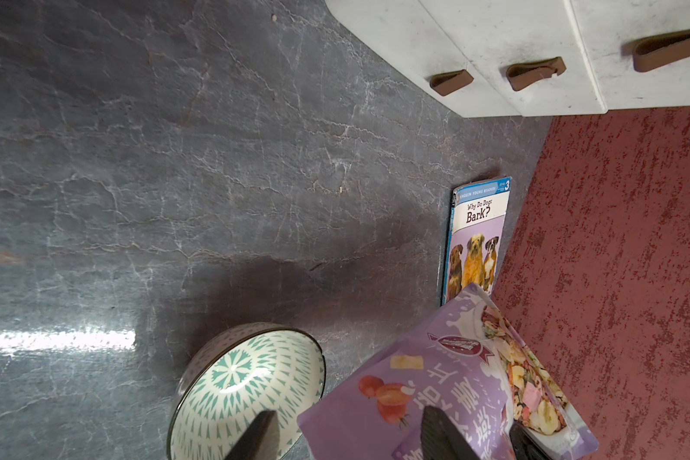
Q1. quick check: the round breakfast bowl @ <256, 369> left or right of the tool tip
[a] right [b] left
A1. [b]

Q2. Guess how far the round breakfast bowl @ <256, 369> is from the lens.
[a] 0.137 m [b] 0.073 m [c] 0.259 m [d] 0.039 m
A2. [c]

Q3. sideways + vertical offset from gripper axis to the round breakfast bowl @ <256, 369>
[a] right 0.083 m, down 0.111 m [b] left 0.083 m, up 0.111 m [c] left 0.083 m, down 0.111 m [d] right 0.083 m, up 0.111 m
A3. [c]

